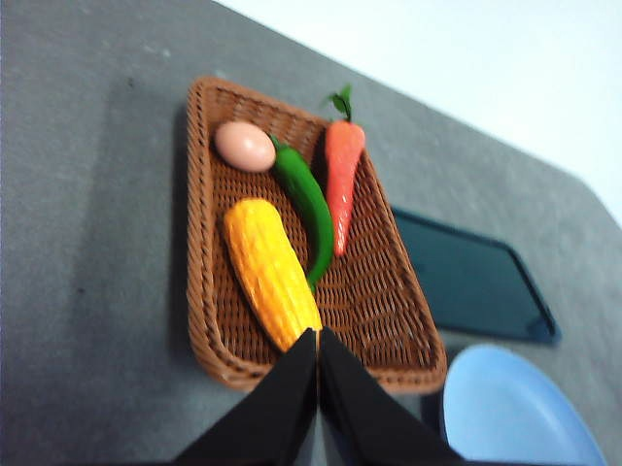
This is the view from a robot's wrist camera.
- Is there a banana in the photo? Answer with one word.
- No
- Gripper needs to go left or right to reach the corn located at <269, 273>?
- left
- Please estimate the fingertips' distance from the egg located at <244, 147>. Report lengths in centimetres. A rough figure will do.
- 31 cm
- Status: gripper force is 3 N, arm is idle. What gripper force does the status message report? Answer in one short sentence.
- The gripper force is 3 N.
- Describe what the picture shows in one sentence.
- A brown woven basket holding an egg, a green pepper, a red pepper-like item and a yellow corn-like item sits on a dark surface, with a dark tray and a light blue dish beside it and black gripper fingers at the bottom.
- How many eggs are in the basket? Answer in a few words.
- One egg.
